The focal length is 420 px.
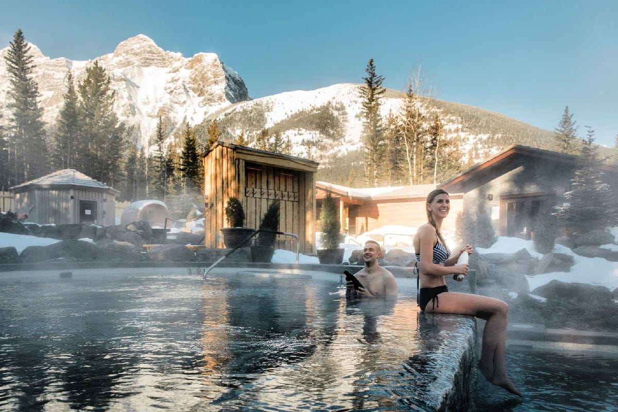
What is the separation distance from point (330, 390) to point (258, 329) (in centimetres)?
132

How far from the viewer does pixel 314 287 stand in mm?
6125

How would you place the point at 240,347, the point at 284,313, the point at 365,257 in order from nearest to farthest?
the point at 240,347
the point at 284,313
the point at 365,257

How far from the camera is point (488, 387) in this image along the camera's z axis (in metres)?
2.84

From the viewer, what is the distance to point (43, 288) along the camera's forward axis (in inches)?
221

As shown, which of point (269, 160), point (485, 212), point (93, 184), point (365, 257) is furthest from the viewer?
point (93, 184)

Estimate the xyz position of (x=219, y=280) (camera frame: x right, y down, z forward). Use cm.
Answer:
(-154, 129, 727)

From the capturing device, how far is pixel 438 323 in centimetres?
261

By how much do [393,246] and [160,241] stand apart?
977 centimetres

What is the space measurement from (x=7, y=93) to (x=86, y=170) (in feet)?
34.9

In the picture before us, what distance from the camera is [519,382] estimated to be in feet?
11.4

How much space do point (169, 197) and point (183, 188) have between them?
1617 mm

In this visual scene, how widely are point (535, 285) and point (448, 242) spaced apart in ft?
25.1

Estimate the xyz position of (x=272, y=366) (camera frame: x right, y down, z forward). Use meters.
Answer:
(-0.15, 0.64, 1.68)

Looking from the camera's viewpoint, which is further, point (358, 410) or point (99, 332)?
point (99, 332)

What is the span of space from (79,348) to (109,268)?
755cm

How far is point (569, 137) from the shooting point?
44656mm

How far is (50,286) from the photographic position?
6.02 metres

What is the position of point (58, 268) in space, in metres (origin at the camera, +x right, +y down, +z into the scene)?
(-5.12, 1.27, 8.61)

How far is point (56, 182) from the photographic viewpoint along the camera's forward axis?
24250 millimetres

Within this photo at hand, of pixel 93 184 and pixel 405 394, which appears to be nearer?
pixel 405 394

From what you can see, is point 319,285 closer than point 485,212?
Yes

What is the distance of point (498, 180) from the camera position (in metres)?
18.0
